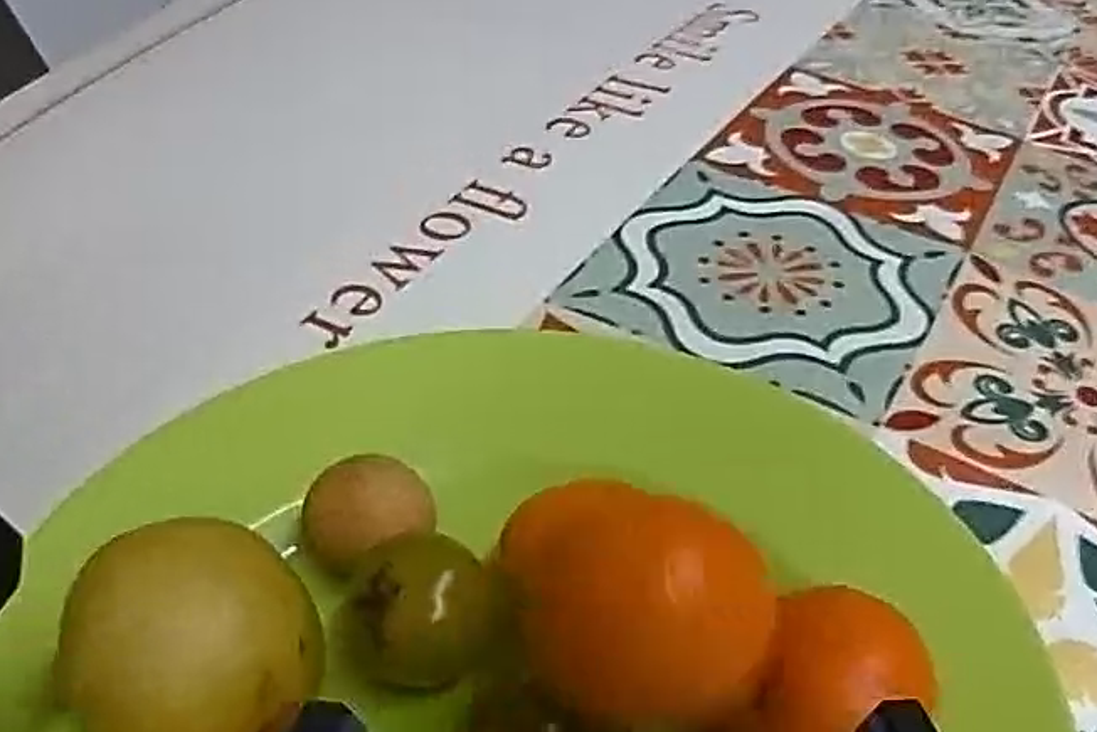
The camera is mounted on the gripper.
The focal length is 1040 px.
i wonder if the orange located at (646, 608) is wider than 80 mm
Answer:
No
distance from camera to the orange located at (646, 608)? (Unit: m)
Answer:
0.154 m
